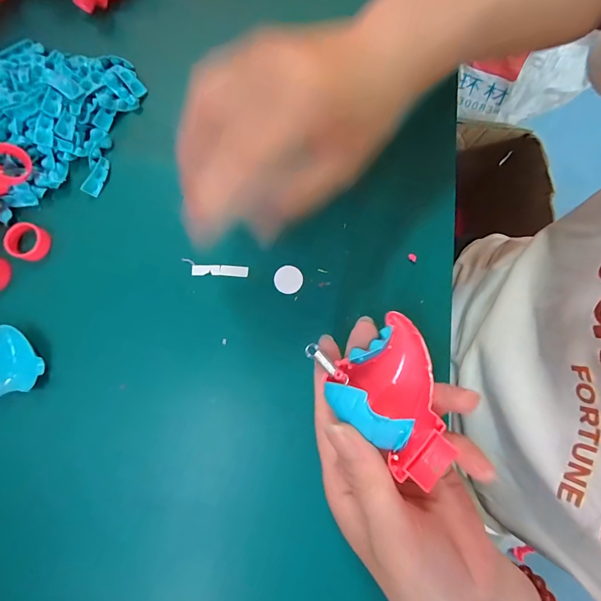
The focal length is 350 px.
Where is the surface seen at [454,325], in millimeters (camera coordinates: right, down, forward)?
(157, 24, 361)

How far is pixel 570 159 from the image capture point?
60.5 centimetres

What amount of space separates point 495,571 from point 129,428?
0.454m

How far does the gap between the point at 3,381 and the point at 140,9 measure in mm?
318

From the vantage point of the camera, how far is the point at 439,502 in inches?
7.47

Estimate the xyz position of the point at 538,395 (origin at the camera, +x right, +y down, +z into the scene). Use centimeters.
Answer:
(17.1, 6.8, 25.8)

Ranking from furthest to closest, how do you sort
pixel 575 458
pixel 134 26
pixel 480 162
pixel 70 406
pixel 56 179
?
pixel 480 162 > pixel 70 406 > pixel 134 26 > pixel 56 179 > pixel 575 458

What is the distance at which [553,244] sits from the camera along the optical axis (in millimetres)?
297

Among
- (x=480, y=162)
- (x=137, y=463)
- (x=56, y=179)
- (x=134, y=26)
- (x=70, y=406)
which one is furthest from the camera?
(x=480, y=162)

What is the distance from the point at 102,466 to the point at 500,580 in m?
0.440

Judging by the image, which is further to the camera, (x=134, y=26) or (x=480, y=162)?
(x=480, y=162)

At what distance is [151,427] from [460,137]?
0.773 metres

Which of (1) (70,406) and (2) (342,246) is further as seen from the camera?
(1) (70,406)

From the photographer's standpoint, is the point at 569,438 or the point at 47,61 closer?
the point at 569,438

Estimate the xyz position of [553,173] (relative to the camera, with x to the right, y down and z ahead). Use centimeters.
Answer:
(45.8, -23.1, 63.7)

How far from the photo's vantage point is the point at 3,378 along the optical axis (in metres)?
0.230

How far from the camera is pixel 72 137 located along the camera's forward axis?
251 millimetres

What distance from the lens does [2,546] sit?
0.327 m

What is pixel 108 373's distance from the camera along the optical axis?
18.45 inches

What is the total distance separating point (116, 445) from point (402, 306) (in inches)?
16.77

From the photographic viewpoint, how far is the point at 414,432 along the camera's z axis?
0.176 m

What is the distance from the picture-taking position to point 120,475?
18.24 inches

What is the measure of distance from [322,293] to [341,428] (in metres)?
0.111
